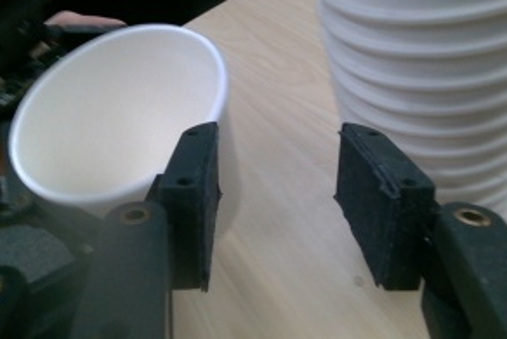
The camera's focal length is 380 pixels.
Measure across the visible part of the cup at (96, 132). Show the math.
True size ≈ 8.7 cm
Opposite edges: (37, 194), (193, 34)
Size in the image = √((193 - 37)² + (194 - 34)²) = 223 px
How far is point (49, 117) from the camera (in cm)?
16.2
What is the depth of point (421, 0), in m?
0.105
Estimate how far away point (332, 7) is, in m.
0.131
